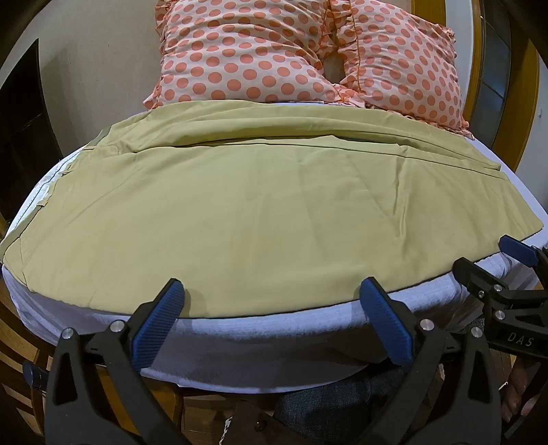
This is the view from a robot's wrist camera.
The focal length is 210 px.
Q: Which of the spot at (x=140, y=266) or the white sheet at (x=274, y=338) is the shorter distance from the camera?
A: white sheet at (x=274, y=338)
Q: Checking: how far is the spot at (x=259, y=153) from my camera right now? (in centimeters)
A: 21.7
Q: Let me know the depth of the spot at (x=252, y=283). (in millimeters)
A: 112
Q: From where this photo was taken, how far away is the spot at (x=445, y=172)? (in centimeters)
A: 20.7
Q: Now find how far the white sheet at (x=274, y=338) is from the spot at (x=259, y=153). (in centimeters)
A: 18.1
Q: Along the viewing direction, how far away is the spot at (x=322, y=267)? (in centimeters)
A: 11.6
